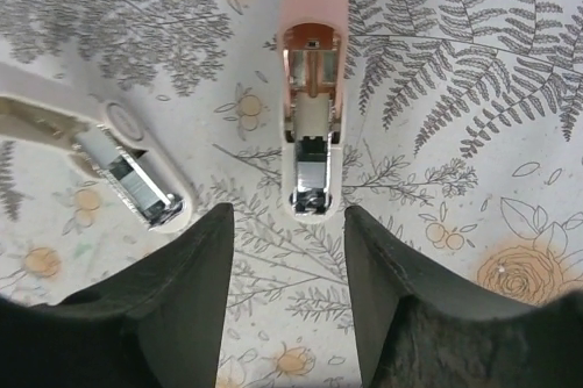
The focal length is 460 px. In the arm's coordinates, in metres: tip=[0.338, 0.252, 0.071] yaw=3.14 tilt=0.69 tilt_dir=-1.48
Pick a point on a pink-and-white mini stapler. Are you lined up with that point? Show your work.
Pink-and-white mini stapler: at (313, 23)
Spot straight below the gripper: (298, 181)
Offset right in the image: about 0.009 m
Offset up in the image: about 0.060 m
Image right, in the arm's axes = (cos(yaw), sin(yaw)) = (cos(3.14), sin(3.14)) = (-1.000, 0.002)
Image up, in the arm's axes = (-sin(yaw), cos(yaw)) = (-0.002, -1.000)
Move = offset right * image right + offset up * image up = 0.009 * (-1.000, 0.002) + 0.060 * (-0.002, -1.000) = (-0.009, -0.060) m
New position = tip + move = (0.338, 0.252) + (-0.009, -0.060) = (0.329, 0.192) m
Distance to move = sqrt((-0.009)^2 + (-0.060)^2) = 0.061 m
Lined up (within 0.02 m)? 0.061 >= 0.02, so no
